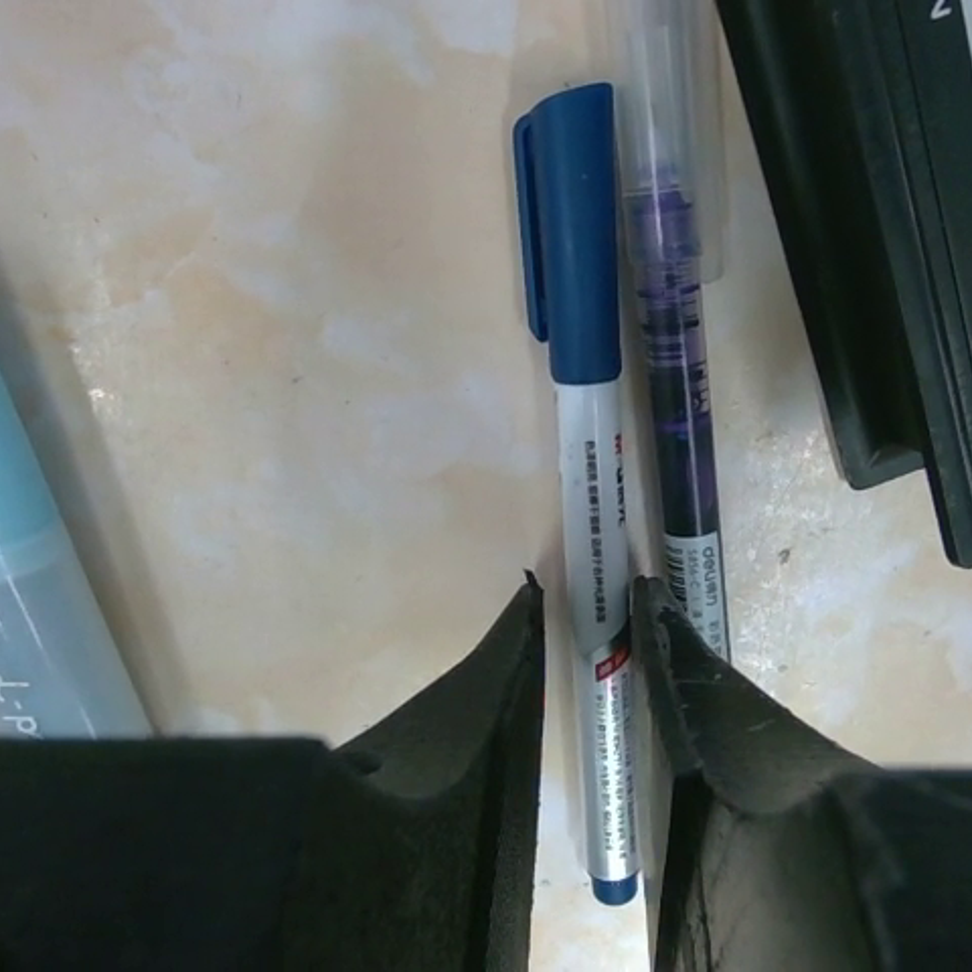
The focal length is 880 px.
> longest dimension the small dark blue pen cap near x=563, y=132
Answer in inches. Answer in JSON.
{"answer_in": 1.6}
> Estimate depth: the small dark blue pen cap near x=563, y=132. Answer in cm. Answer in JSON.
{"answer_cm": 12.0}
